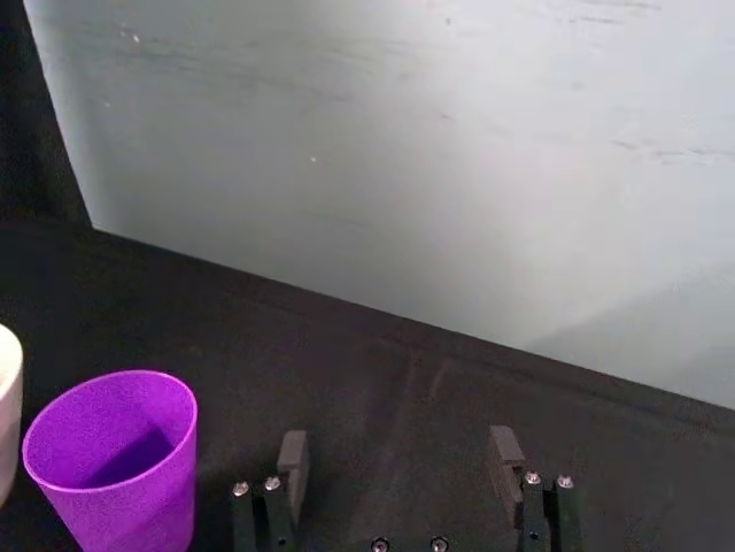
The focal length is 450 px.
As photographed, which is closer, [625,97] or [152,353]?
[152,353]

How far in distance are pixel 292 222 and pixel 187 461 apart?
1.982 ft

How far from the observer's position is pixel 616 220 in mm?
598

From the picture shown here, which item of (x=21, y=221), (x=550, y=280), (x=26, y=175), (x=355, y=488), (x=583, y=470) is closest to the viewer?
(x=355, y=488)

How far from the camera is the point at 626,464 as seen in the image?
30.5cm

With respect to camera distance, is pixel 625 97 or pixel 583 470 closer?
pixel 583 470

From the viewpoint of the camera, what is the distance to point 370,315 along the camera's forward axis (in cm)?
41.6

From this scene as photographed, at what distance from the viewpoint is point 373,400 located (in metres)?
0.334

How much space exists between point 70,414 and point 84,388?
13 millimetres

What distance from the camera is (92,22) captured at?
2.418 feet

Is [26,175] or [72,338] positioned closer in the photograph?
[72,338]

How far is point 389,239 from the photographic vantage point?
0.724 metres

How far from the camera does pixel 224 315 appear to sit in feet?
1.305

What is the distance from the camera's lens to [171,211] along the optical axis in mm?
854

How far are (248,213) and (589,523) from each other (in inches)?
26.67

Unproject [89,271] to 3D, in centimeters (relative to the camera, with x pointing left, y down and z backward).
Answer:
(27.0, -0.5, -43.6)

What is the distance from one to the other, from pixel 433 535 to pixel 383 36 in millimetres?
577

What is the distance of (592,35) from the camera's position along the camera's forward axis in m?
0.518

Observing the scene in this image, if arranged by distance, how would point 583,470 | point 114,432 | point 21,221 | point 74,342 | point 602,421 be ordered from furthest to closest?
point 21,221 → point 74,342 → point 602,421 → point 583,470 → point 114,432

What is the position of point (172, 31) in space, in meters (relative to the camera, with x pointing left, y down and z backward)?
(0.301, -0.380, -0.695)

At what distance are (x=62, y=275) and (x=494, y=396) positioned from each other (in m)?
0.407

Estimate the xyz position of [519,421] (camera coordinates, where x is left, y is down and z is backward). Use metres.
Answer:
(-0.112, 0.106, -0.328)

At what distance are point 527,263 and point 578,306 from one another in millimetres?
100
